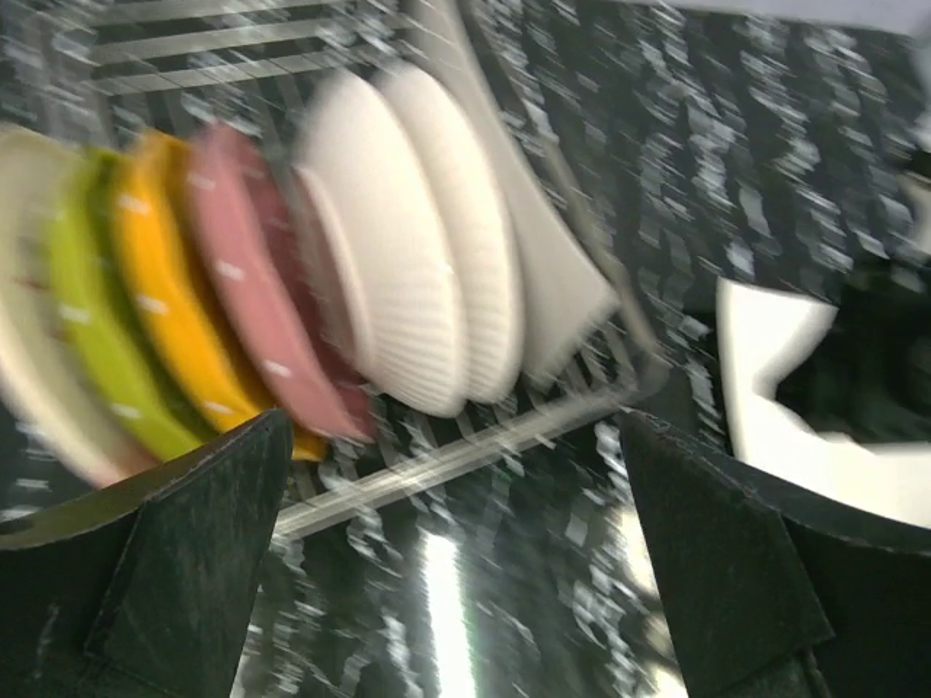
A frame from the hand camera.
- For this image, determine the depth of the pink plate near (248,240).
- approximately 24 cm
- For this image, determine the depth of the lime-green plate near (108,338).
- approximately 23 cm
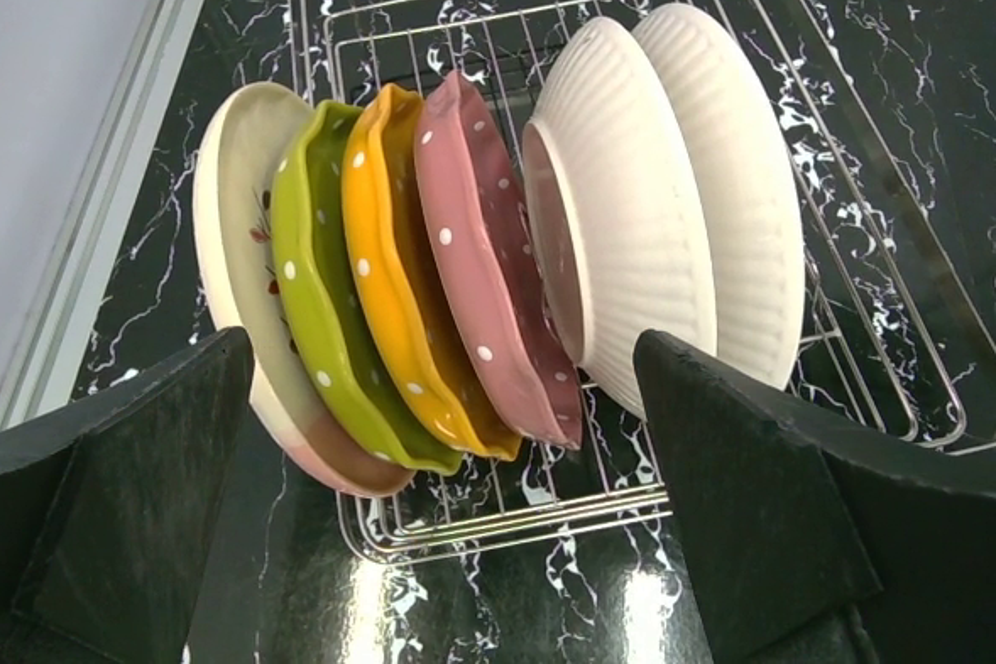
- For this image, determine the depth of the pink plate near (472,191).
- approximately 25 cm
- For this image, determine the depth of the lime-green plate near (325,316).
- approximately 25 cm
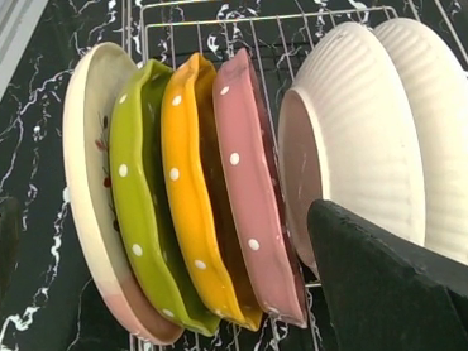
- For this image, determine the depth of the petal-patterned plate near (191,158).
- approximately 27 cm
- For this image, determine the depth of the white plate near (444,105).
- approximately 26 cm
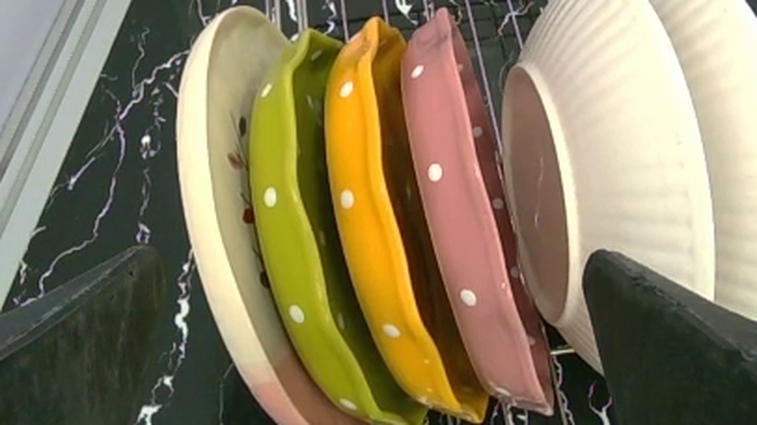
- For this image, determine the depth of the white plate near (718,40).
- approximately 27 cm
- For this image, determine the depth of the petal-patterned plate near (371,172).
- approximately 26 cm
